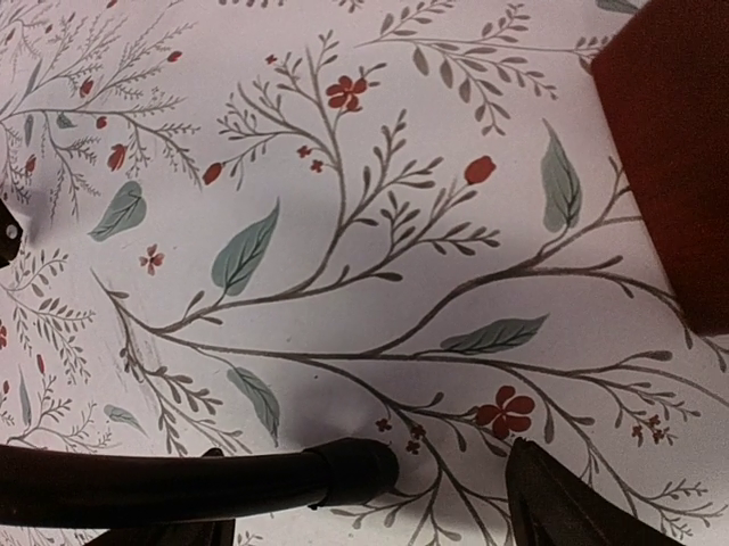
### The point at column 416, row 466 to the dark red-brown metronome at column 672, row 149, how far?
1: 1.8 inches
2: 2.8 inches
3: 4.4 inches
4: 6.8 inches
3

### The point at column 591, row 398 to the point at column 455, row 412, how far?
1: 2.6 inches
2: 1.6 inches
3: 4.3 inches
2

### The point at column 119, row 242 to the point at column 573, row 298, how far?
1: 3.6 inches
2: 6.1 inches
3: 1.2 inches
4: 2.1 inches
2

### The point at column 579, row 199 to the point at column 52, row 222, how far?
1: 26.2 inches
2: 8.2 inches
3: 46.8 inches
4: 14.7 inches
2

